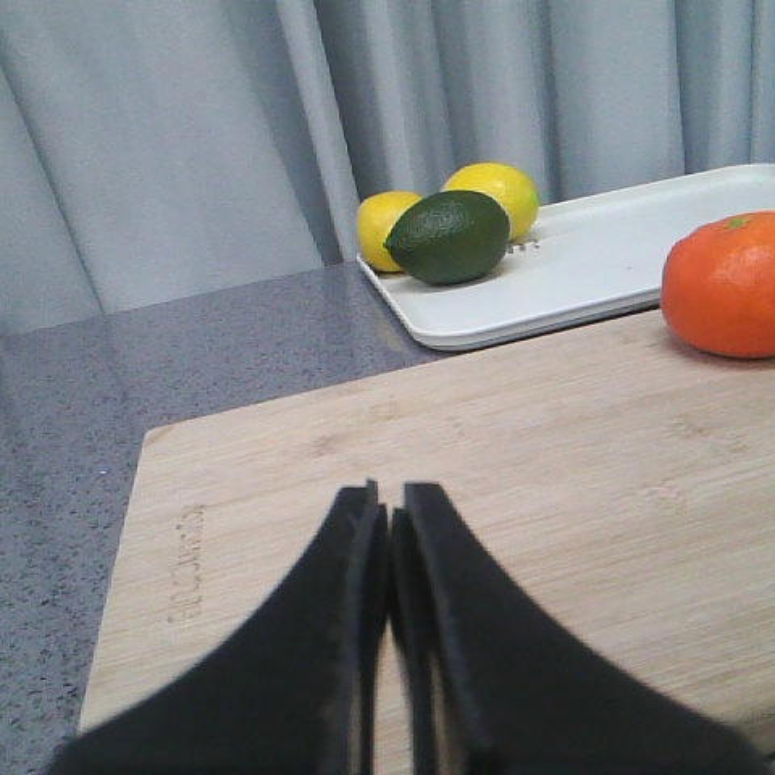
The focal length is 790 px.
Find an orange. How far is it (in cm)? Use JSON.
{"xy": [751, 286], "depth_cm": 31.1}
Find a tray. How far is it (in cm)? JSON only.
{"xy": [586, 265], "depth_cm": 54.5}
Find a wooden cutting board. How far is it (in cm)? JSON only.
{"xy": [672, 493], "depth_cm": 25.4}
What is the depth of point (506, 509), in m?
0.262
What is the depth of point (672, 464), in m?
0.270
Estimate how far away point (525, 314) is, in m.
0.477
